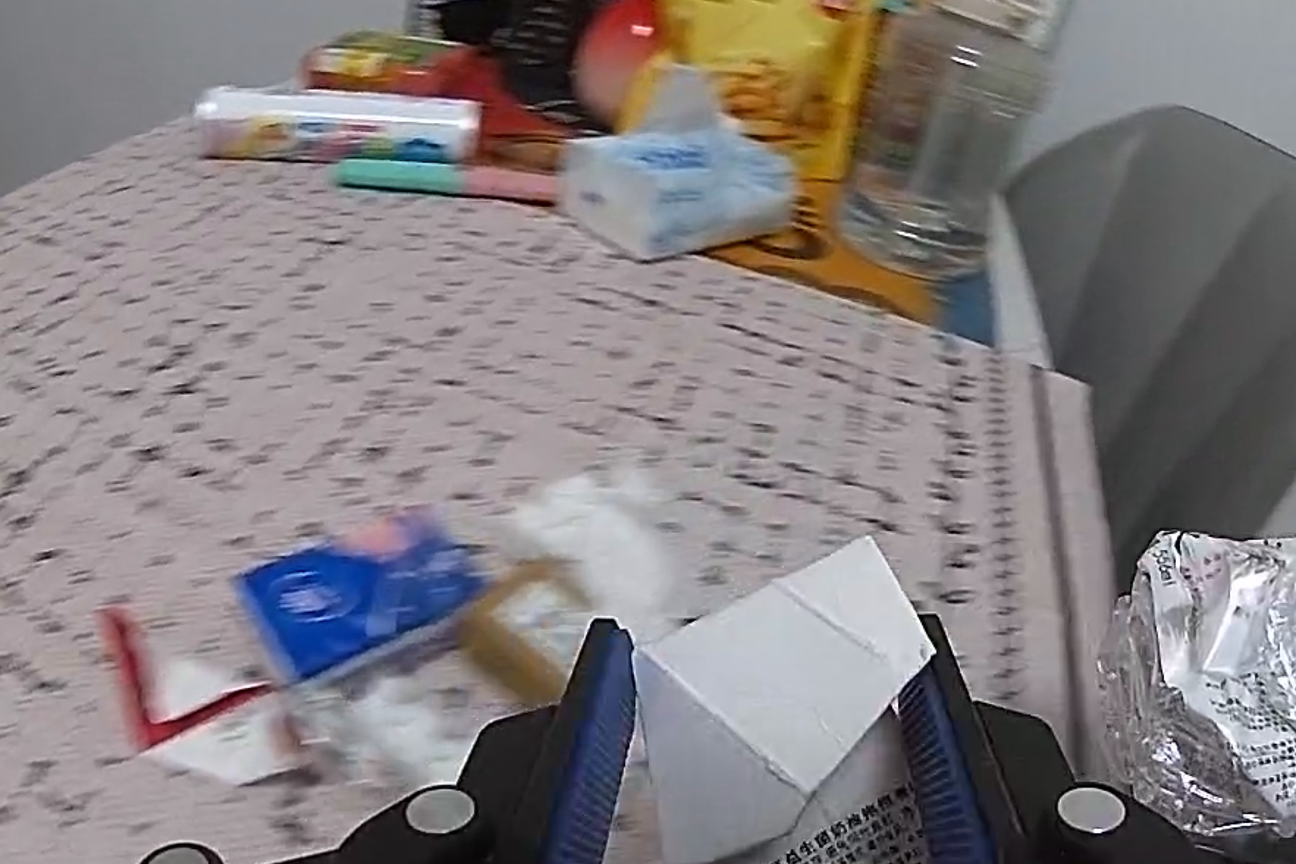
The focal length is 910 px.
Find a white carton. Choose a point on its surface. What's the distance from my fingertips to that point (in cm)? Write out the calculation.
Where the fingertips would meet: at (756, 652), depth ≈ 13.1 cm
White carton: at (784, 703), depth ≈ 10.8 cm
Ahead = object depth - fingertip depth = 10.8 - 13.1 = -2.3 cm
Right of the fingertips ≈ 0.4 cm
Down from the fingertips ≈ 0.1 cm
Distance = √(ahead² + right² + down²) = √((-2.3)² + 0.4² + 0.1²) = 2.3 cm
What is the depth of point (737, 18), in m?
0.655
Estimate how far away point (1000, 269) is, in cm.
69.5
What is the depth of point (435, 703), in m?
0.253
